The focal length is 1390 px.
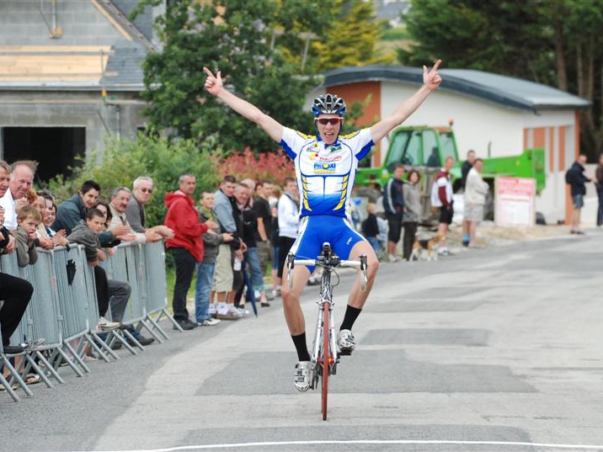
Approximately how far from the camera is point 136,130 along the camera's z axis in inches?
1370

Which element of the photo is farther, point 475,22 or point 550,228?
point 475,22

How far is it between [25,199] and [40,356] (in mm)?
1736

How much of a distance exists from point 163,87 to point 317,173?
2309 cm

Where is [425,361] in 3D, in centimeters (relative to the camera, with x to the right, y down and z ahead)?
(127, 138, 1413)

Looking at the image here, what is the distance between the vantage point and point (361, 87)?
151ft

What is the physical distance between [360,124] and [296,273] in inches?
1217

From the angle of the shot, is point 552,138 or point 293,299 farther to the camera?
point 552,138

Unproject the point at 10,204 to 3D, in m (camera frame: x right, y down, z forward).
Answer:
(-2.62, -0.19, 12.44)

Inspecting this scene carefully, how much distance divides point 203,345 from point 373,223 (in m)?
11.7

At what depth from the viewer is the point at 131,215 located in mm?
17019

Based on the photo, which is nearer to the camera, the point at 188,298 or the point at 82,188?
the point at 82,188

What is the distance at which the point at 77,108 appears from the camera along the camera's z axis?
34.3 m

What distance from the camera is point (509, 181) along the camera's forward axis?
121 feet

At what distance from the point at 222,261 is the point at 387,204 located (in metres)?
9.66

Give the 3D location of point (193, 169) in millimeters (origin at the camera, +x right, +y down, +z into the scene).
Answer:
(-2101, -1096, 26894)

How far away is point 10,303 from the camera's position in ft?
38.1

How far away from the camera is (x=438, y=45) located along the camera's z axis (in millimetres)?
62601

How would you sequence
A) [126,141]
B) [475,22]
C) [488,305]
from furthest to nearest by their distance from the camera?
[475,22] → [126,141] → [488,305]

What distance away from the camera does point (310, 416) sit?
10.4 meters

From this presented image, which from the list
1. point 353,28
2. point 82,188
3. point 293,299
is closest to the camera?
point 293,299

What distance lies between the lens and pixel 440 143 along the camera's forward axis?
35991mm

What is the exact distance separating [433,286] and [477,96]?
21.2 m
